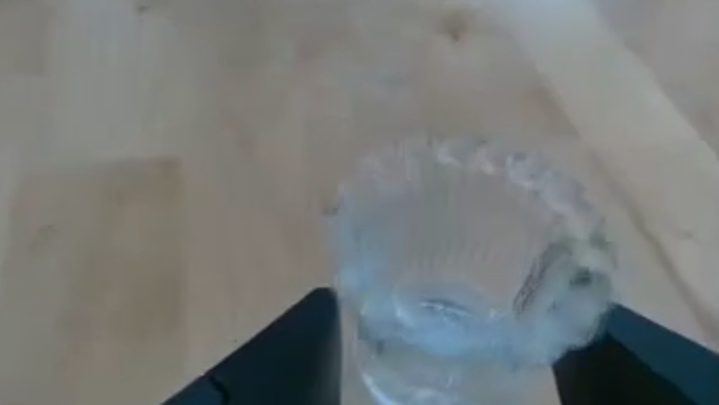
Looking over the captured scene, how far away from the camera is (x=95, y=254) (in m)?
0.19

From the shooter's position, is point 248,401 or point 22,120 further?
point 22,120

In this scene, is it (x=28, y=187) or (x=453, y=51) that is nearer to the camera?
(x=28, y=187)

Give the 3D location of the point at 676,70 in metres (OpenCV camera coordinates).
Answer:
(0.130, -0.054, 0.273)

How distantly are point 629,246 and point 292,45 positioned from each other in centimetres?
14.8

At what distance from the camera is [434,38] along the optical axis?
0.913ft

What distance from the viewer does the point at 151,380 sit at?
0.549ft

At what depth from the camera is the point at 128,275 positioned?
0.19 meters

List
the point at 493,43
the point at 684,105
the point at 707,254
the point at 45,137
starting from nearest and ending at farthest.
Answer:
the point at 707,254 → the point at 45,137 → the point at 684,105 → the point at 493,43

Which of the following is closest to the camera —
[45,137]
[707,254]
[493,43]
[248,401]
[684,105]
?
[248,401]

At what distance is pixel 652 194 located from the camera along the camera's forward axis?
22.2cm

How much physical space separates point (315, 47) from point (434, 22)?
5.5cm

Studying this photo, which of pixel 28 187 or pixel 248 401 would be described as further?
pixel 28 187

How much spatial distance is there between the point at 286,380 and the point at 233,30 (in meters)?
0.22

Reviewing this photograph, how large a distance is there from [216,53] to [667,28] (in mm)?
196

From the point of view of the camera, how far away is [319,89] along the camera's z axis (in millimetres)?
250

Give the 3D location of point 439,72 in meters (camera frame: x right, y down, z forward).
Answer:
(0.031, -0.050, 0.262)

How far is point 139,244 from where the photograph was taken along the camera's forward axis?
19.6 centimetres

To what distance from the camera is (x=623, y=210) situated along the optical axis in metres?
0.22

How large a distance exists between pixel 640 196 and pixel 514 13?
0.11 meters

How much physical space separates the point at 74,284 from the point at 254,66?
11.1 cm

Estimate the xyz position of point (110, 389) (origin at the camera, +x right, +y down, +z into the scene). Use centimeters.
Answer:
(-6.0, 4.5, 16.5)

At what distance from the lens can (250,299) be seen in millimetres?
185
